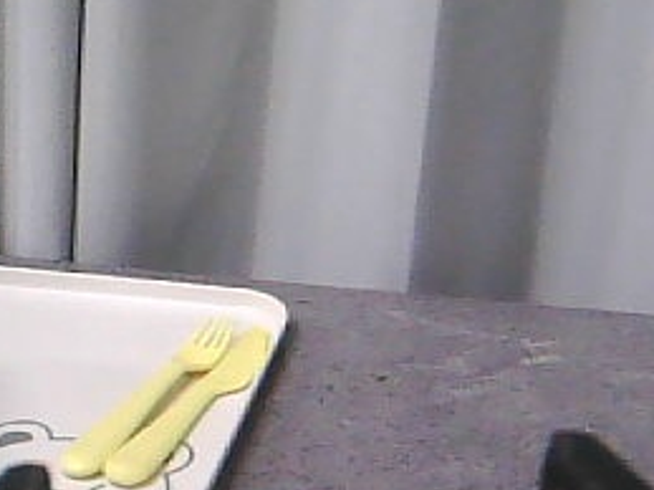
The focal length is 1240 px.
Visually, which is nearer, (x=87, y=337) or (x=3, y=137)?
(x=87, y=337)

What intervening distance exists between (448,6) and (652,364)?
0.770ft

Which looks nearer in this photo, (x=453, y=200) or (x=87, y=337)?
(x=87, y=337)

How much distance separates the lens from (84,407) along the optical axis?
2.035ft

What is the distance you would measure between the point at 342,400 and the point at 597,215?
0.762 feet

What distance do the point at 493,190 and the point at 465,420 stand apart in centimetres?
20.3

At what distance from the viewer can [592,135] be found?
2.517 feet

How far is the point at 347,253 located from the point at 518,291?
0.381ft

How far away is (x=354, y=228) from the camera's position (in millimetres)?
801

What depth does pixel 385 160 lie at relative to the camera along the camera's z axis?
30.50 inches

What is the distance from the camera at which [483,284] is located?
0.810 meters

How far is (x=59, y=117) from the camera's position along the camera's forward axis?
777 millimetres

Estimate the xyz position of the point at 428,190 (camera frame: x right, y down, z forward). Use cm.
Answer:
(6.3, -3.4, 77.4)

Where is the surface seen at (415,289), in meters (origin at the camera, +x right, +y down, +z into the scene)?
(0.057, 0.028, 0.800)

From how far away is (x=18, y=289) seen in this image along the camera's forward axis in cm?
75.0

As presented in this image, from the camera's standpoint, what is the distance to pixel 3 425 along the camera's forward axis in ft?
1.975

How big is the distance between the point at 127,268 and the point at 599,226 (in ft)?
0.999

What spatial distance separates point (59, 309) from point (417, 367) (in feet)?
0.698

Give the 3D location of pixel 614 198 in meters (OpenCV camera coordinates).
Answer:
(0.177, -0.029, 0.772)

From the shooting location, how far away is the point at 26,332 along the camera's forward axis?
2.284 ft
